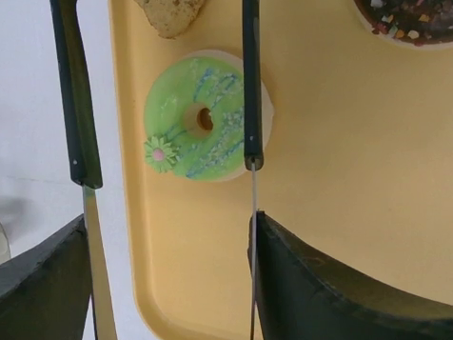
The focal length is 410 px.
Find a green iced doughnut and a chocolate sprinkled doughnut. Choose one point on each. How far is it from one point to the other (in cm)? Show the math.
Green iced doughnut: at (193, 106), depth ≈ 20.3 cm
Chocolate sprinkled doughnut: at (423, 10), depth ≈ 15.2 cm
Offset in the image plane ≈ 8.8 cm
Depth offset = 20.3 - 15.2 = 5.1 cm
Total distance = sqrt(offset in the image plane^2 + depth offset^2) = sqrt(8.8^2 + 5.1^2) = 10.2 cm
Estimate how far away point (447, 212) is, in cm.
18.7
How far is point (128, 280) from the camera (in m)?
0.292
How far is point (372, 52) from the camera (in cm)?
18.9
